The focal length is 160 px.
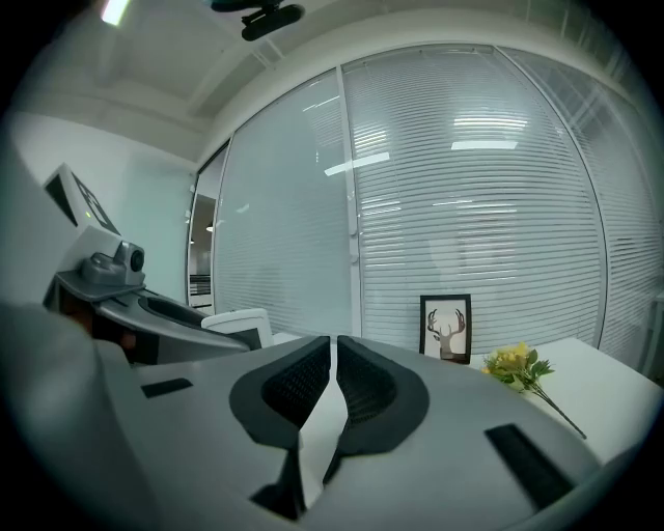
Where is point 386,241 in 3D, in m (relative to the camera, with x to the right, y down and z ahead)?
(0.181, -0.072, 0.517)

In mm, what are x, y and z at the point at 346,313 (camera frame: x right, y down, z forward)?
(47, 193, 570)

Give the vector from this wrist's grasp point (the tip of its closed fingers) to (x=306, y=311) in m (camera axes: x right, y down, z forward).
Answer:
(-0.108, 0.159, 0.542)

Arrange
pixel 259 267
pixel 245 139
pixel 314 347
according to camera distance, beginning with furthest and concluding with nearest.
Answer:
1. pixel 245 139
2. pixel 259 267
3. pixel 314 347

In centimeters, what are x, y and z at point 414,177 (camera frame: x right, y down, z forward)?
(28.6, -29.8, 47.8)

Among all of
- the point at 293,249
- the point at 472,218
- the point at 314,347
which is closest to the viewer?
the point at 314,347

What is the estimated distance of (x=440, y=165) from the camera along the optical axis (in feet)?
1.43

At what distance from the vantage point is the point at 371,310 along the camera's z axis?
52.6cm

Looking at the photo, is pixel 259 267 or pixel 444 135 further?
pixel 259 267

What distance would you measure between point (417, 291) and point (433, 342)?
16.4cm

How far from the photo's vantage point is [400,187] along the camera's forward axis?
0.50 meters

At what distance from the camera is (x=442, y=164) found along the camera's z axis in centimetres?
43.1

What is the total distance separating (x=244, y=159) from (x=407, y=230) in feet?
4.08

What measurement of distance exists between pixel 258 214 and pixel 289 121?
0.64m

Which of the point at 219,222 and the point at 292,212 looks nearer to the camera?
the point at 292,212

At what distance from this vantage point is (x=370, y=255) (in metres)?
0.54

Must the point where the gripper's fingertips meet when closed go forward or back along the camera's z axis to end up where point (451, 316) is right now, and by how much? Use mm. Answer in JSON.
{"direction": "forward", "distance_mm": 276}

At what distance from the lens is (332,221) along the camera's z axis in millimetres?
609

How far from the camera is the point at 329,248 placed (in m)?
0.61

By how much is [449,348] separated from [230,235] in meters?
1.27

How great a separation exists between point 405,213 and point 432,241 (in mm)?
129

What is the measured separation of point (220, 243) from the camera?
1.02 m

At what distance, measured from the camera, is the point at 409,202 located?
486 mm

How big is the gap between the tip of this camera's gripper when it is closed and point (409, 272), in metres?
0.45

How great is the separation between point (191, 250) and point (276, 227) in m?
1.73

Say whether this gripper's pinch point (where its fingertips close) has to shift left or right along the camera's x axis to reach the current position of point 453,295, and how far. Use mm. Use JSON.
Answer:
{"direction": "right", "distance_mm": 366}
